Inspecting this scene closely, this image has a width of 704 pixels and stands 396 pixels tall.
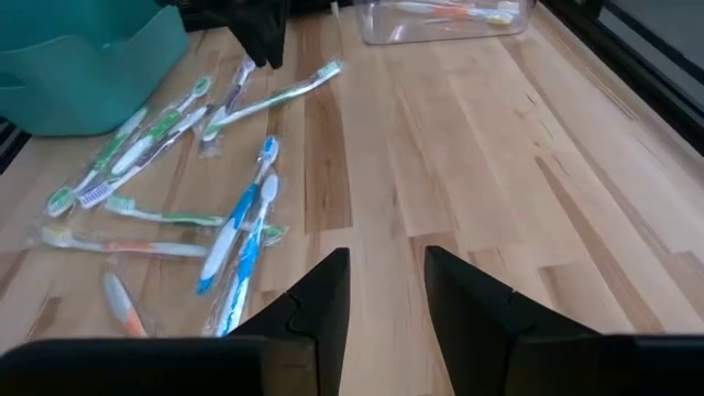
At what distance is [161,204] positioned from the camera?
0.353 m

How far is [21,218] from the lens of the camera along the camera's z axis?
362 millimetres

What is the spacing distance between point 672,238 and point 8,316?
536mm

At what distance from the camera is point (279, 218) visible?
0.326 meters

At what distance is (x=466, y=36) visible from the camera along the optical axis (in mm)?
489

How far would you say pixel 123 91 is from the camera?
426 mm

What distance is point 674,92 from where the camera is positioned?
0.351 m

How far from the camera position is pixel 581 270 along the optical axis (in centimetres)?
26.4

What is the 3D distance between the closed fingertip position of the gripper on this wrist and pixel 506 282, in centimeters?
19.0

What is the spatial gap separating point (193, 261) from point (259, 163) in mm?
115

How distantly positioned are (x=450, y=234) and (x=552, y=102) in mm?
211

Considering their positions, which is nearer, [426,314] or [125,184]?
[426,314]

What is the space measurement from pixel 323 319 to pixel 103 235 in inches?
14.17

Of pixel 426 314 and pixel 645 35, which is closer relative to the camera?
pixel 426 314

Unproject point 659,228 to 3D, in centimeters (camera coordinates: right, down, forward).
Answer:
(23.8, 2.4, 27.8)

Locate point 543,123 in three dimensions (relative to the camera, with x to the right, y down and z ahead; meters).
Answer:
(0.192, -0.076, 0.367)

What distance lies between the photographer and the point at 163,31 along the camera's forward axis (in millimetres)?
488

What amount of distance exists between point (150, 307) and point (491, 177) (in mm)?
312

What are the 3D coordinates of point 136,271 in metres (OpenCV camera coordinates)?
(-0.192, 0.064, 0.306)

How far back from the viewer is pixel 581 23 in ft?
1.515

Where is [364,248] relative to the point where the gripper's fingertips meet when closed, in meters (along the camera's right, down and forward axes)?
(-0.006, 0.024, 0.188)

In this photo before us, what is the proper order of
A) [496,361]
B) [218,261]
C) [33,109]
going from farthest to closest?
1. [33,109]
2. [218,261]
3. [496,361]

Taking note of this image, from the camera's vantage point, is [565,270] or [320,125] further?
[320,125]

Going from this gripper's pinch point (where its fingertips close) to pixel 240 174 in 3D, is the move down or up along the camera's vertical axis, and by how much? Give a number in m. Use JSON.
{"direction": "up", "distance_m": 0.042}

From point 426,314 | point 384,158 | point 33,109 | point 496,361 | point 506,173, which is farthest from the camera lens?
point 33,109

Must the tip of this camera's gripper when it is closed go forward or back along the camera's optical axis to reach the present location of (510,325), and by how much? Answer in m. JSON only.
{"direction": "back", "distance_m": 0.049}

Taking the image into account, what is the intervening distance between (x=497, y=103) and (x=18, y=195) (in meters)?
0.537
